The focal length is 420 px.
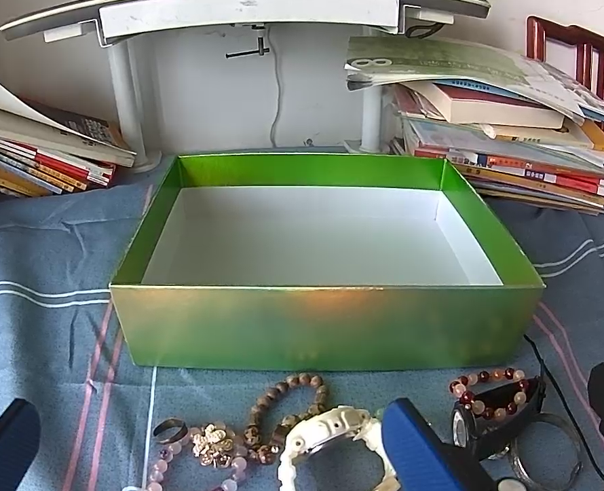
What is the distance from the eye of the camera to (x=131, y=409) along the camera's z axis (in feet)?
0.760

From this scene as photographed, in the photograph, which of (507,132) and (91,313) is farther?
(507,132)

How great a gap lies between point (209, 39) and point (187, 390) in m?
0.501

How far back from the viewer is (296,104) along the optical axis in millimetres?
628

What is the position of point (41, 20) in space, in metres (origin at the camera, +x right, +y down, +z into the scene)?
(-0.209, -0.204, 0.271)

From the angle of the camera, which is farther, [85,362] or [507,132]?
[507,132]

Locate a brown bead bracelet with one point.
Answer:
(288,404)

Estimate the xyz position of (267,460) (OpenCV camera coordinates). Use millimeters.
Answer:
(-15, 118, 208)

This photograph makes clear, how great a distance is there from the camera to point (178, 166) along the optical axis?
1.270 ft

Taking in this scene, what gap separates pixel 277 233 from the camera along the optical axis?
0.404m

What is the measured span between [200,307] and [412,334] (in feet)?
0.432

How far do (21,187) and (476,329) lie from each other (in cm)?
53.8

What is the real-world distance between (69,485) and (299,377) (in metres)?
0.156

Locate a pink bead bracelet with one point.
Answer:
(191, 487)

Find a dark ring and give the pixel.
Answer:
[171, 432]

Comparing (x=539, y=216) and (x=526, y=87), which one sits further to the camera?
(x=539, y=216)

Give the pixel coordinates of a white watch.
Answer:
(336, 466)

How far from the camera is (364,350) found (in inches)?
10.17

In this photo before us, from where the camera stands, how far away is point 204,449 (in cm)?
20.5

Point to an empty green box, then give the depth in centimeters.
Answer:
(326, 324), 24.3 centimeters

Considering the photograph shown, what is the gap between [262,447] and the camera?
21.3 centimetres

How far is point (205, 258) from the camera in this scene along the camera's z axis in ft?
1.199

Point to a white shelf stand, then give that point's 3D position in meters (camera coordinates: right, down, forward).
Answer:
[250,7], at (-0.031, -0.188, 0.291)
